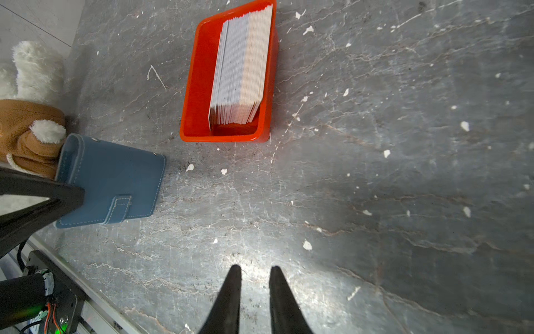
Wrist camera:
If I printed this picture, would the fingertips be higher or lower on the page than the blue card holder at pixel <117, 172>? The fingertips are lower in the picture.
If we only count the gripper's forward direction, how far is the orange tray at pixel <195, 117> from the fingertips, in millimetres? It's 148 millimetres.
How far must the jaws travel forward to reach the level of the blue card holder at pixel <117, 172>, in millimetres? 113 millimetres.
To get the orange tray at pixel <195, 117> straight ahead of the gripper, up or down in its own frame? It's up in the gripper's frame.
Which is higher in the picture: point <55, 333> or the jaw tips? The jaw tips are higher in the picture.
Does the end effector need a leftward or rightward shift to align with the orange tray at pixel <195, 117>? It's left for the orange tray at pixel <195, 117>.
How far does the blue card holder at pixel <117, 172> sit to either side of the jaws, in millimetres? Approximately 142 millimetres left.
